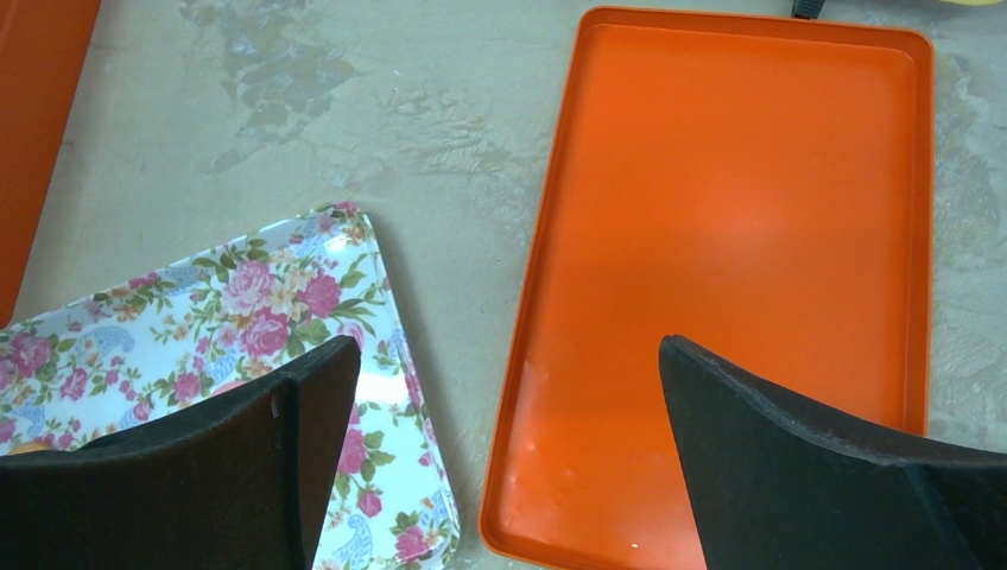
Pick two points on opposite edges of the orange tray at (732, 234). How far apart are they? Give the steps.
Real size: about 20.6 cm
Opposite edges: (525, 282), (929, 312)
Apparent size = sqrt((929 - 525)^2 + (312 - 282)^2) = 405 px
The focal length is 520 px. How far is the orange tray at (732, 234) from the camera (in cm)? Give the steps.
Depth = focal length * real size / apparent size = 520 * 20.6 / 405 = 26.4 cm
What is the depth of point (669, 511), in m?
0.257
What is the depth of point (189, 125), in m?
0.351
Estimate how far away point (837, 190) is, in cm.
28.5
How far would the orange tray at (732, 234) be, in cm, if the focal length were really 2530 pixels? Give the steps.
Depth = focal length * real size / apparent size = 2530 * 20.6 / 405 = 128.7 cm
